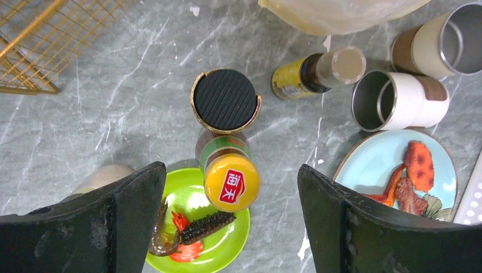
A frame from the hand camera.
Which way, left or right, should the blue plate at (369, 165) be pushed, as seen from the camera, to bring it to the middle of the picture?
left
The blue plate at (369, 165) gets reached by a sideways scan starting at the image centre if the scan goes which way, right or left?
right
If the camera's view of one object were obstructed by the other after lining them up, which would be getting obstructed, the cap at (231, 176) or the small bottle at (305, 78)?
the small bottle
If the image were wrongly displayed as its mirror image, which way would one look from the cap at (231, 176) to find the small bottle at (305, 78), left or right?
left
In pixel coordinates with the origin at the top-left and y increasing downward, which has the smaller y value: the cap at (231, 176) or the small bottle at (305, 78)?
the small bottle
